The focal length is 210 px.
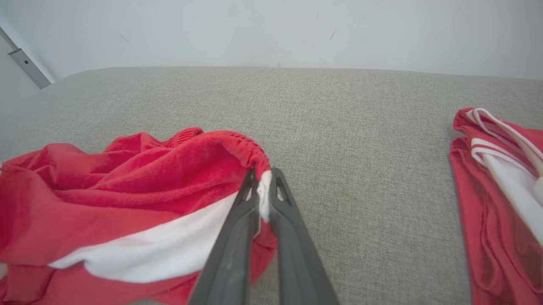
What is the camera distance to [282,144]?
0.185 m

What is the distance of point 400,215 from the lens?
0.427 feet

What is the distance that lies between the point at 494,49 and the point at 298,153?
45.8 cm

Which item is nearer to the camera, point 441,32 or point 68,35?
point 441,32

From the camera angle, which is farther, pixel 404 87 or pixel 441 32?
pixel 441 32

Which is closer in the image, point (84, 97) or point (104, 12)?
point (84, 97)

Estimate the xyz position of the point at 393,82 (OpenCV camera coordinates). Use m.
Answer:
(0.153, -0.085, 0.252)

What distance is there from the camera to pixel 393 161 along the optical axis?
0.159m

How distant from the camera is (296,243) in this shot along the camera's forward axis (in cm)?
6.4

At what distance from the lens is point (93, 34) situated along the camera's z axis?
58.7 centimetres

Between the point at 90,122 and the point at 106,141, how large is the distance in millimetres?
65

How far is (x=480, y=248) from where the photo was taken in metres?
0.108

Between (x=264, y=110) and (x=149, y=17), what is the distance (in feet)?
1.620

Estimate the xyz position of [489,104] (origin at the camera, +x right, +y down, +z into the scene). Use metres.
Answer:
(0.229, -0.049, 0.203)

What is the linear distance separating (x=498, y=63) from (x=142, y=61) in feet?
2.765

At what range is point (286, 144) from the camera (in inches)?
7.25

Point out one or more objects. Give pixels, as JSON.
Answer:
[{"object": "crumpled red garment", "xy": [127, 181]}]

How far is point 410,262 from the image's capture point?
11.3cm
